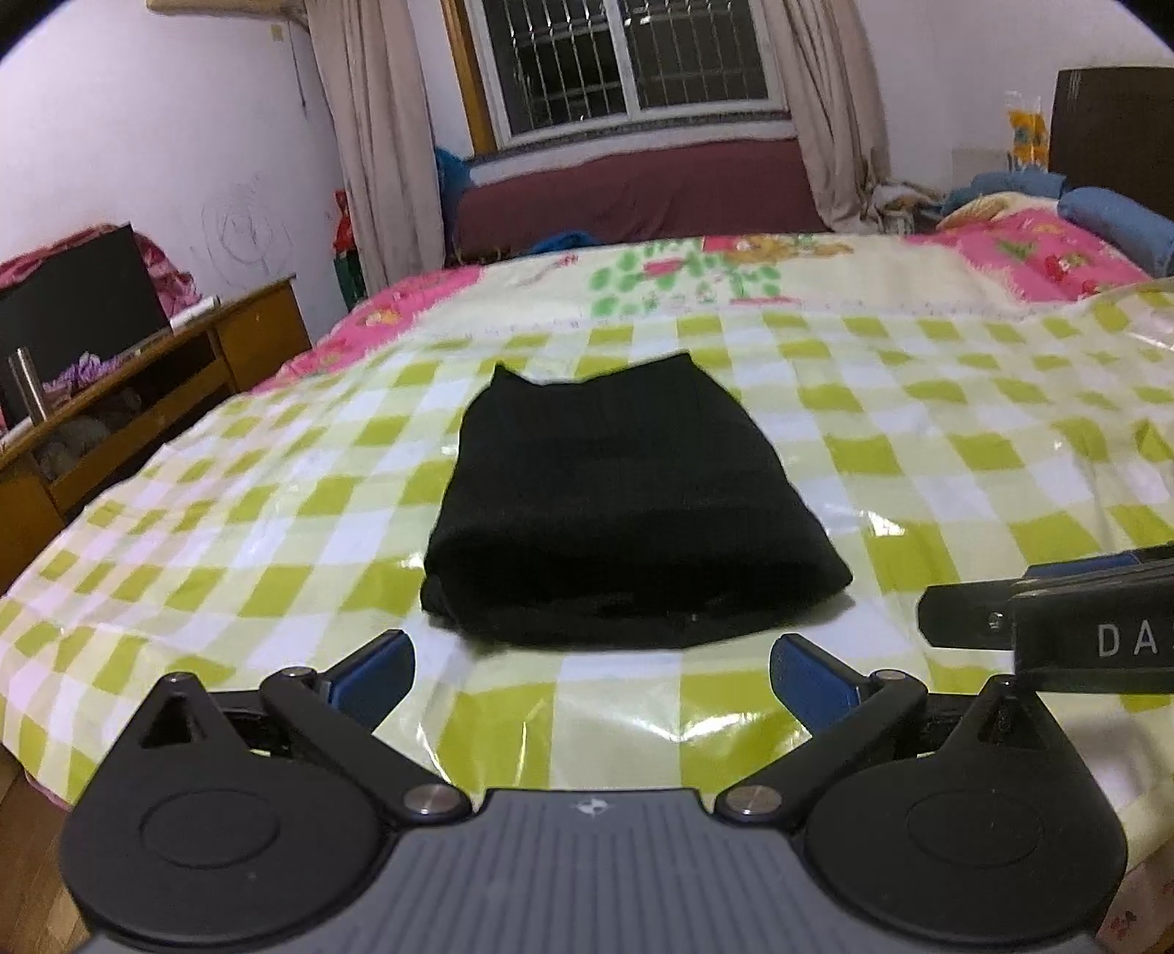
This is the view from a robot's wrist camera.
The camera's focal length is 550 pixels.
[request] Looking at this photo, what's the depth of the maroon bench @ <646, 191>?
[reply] 187.4 cm.
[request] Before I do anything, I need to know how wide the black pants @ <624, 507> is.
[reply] 18.6 cm.
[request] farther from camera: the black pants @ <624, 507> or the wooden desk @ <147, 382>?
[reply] The wooden desk.
